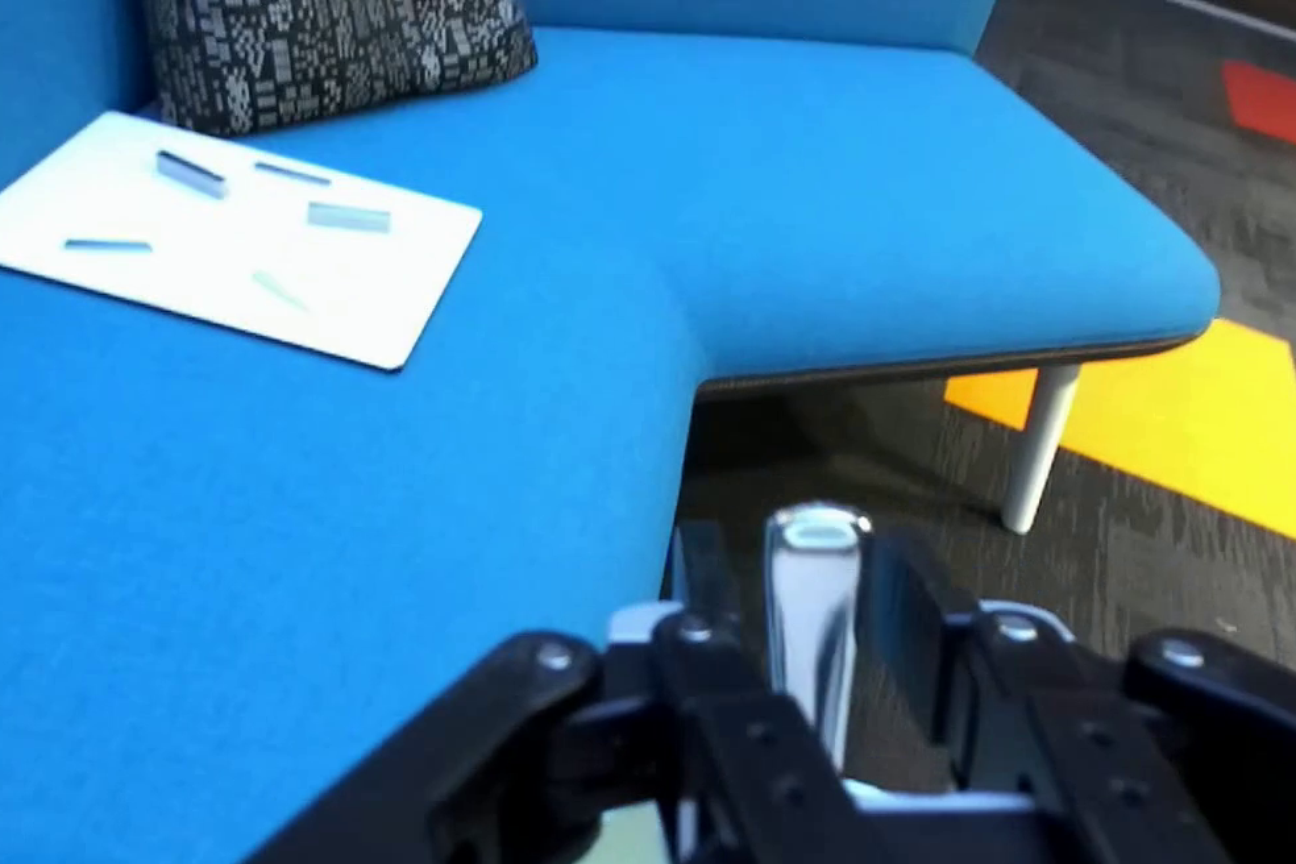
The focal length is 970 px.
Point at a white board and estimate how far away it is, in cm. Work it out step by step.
Position in the image: (298, 283)
Endpoints: (18, 179), (442, 292)
Apparent size = sqrt((442 - 18)^2 + (292 - 179)^2) = 439 px
True size: about 28.7 cm
Distance = focal length * true size / apparent size = 970 * 28.7 / 439 = 63.4 cm
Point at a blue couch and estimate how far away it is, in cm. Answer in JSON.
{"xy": [428, 460], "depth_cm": 57.1}
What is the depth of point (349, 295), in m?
0.631
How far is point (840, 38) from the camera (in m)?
1.135
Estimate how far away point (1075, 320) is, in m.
0.904
